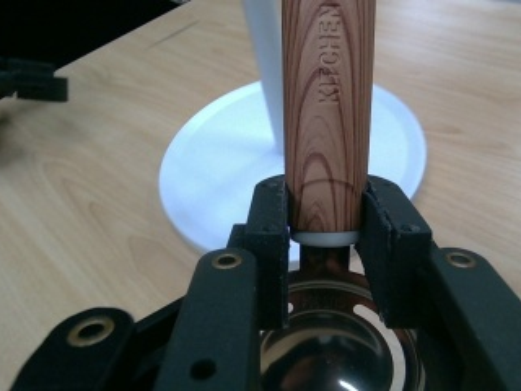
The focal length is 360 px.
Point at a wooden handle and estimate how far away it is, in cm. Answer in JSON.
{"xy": [326, 25], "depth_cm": 8.8}
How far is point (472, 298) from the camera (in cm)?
6.1
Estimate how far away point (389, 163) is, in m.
0.257
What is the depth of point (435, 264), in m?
0.071
